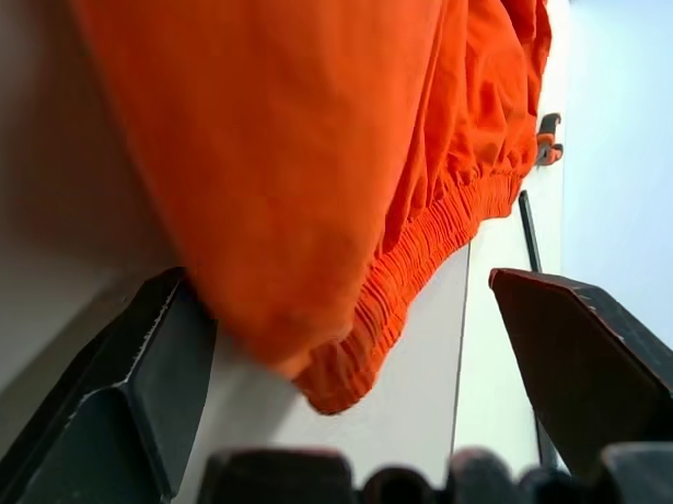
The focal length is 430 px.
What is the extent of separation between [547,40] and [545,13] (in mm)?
15

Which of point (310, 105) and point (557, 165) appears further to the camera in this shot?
point (557, 165)

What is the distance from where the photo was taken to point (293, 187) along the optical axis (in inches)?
2.72

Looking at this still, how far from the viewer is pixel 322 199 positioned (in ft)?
0.232

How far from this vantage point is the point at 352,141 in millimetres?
71

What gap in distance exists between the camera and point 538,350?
8.3 centimetres

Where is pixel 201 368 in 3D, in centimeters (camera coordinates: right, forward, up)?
(-2.5, 7.9, -2.2)

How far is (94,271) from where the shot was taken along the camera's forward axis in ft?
0.276

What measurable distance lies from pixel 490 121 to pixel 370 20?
14.4 cm

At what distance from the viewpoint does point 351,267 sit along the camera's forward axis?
0.076 m

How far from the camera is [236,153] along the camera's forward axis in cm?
6.6

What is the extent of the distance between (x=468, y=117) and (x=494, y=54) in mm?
43

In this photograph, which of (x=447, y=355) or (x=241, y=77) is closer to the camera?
(x=241, y=77)

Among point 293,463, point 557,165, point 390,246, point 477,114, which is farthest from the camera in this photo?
point 557,165

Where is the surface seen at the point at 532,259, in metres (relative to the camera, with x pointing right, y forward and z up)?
(0.223, 0.490, -0.009)

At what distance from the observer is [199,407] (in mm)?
78

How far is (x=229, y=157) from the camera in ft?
0.217

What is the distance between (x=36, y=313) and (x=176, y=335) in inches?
1.13

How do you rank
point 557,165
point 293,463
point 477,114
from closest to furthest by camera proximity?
1. point 293,463
2. point 477,114
3. point 557,165

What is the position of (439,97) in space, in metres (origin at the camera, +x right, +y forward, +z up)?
(0.036, 0.148, 0.053)

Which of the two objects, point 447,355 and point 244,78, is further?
point 447,355

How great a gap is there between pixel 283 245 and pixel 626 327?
5.5 centimetres

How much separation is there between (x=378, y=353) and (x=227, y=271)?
53mm
